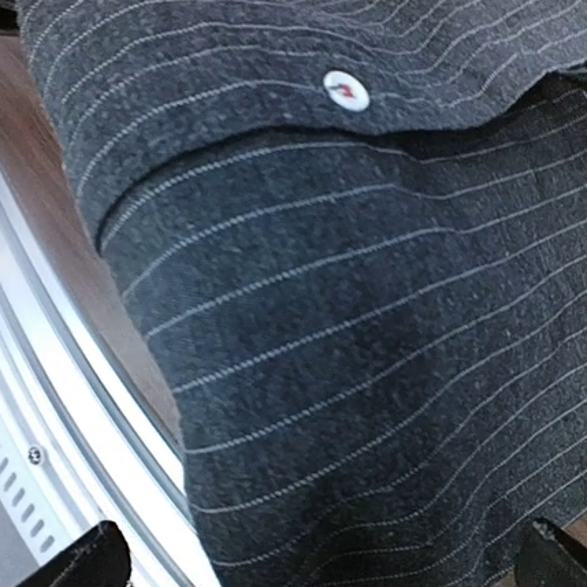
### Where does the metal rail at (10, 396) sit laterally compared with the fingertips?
18.3 cm left

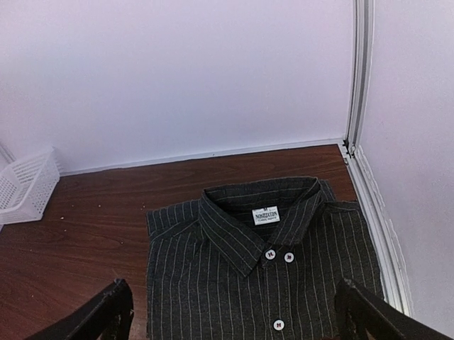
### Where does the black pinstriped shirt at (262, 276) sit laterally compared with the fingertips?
3.3 cm right

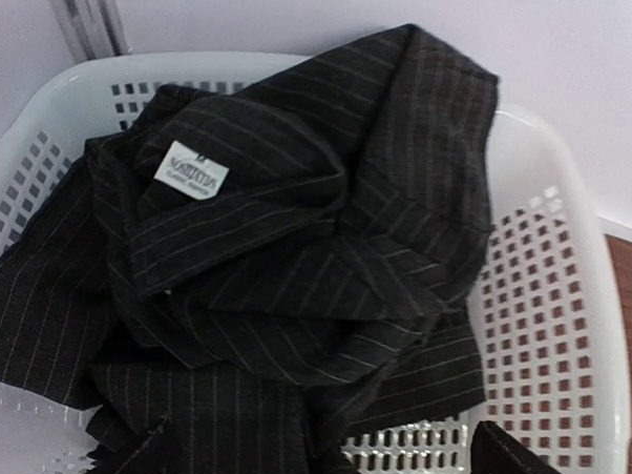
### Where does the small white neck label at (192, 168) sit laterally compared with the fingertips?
6.7 cm left

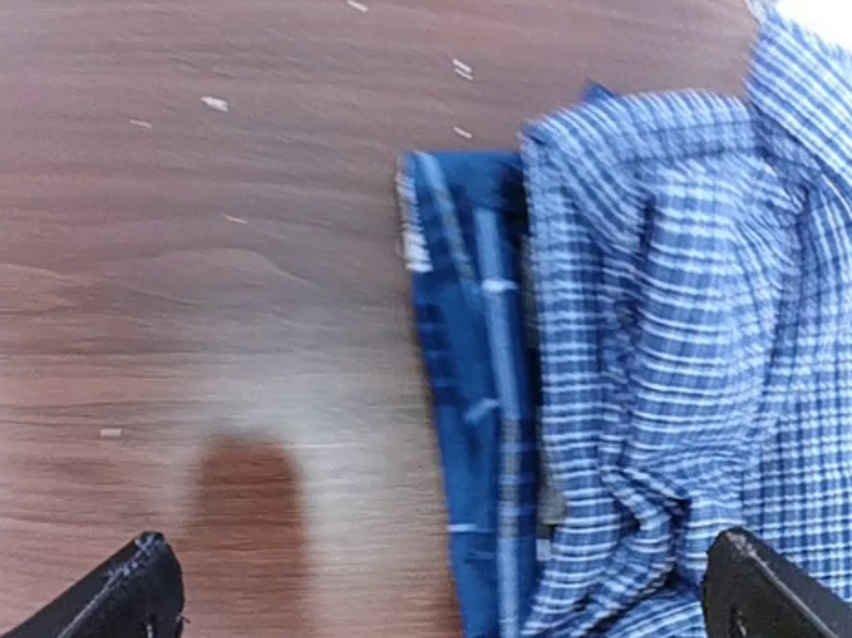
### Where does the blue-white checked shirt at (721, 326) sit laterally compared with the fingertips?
7.0 cm right

